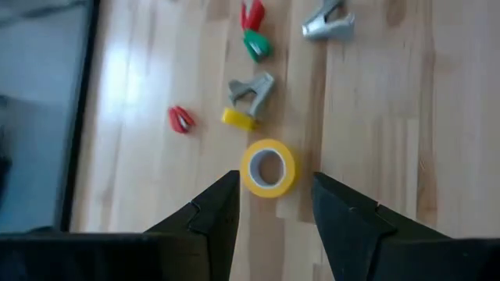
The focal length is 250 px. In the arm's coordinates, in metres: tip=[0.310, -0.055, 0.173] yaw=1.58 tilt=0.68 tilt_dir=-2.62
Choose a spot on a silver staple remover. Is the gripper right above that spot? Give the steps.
Silver staple remover: at (320, 28)
Going straight down, the gripper lands at: (323, 196)
Gap right in the picture ~ 0.014 m
Gap up in the picture ~ 0.174 m
Picture right, in the arm's axes = (cos(yaw), sin(yaw)) = (cos(1.58), sin(1.58)) = (-0.009, 1.000)
Picture up, in the arm's axes = (-sin(yaw), cos(yaw)) = (-1.000, -0.009)
Move = gap right * picture right + gap up * picture up = 0.014 * (-0.009, 1.000) + 0.174 * (-1.000, -0.009) = (-0.174, 0.012) m
Target = tip + move = (0.310, -0.055) + (-0.174, 0.012) = (0.136, -0.043) m
Length of the move = sqrt((-0.174)**2 + 0.012**2) = 0.174 m
Lined up (within 0.02 m)? 0.174 >= 0.02, so no
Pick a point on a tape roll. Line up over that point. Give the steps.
Tape roll: at (264, 190)
Going straight down, the gripper lands at: (323, 196)
Gap right in the picture ~ -0.057 m
Gap up in the picture ~ 0.007 m
Picture right, in the arm's axes = (cos(yaw), sin(yaw)) = (cos(1.58), sin(1.58)) = (-0.009, 1.000)
Picture up, in the arm's axes = (-sin(yaw), cos(yaw)) = (-1.000, -0.009)
Move = gap right * picture right + gap up * picture up = -0.057 * (-0.009, 1.000) + 0.007 * (-1.000, -0.009) = (-0.006, -0.057) m
Target = tip + move = (0.310, -0.055) + (-0.006, -0.057) = (0.304, -0.112) m
Length of the move = sqrt((-0.006)**2 + (-0.057)**2) = 0.057 m
Lined up already (within 0.02 m)? 0.057 >= 0.02, so no
